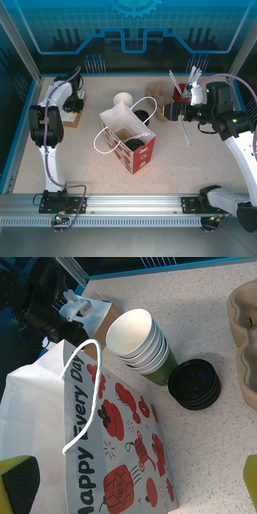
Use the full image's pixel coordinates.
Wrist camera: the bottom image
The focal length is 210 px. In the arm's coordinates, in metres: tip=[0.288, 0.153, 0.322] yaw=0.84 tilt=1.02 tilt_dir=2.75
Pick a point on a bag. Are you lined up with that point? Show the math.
Bag: pixel (98, 433)
Spot straight below the gripper: (232, 485)
Gap right in the image ≈ -0.101 m
Gap up in the image ≈ 0.049 m
Image right, in the arm's axes = (cos(yaw), sin(yaw)) = (cos(0.84), sin(0.84)) = (0.667, 0.745)
Image up, in the arm's axes = (-sin(yaw), cos(yaw)) = (-0.745, 0.667)
Move = gap right × image right + gap up × image up = -0.101 × (0.667, 0.745) + 0.049 × (-0.745, 0.667) = (-0.104, -0.043) m
Goal = tip + move = (0.288, 0.153) + (-0.104, -0.043) = (0.184, 0.110) m
Length of the move = √((-0.104)² + (-0.043)²) = 0.113 m
Lined up (within 0.02 m)? 0.113 ≥ 0.02, so no
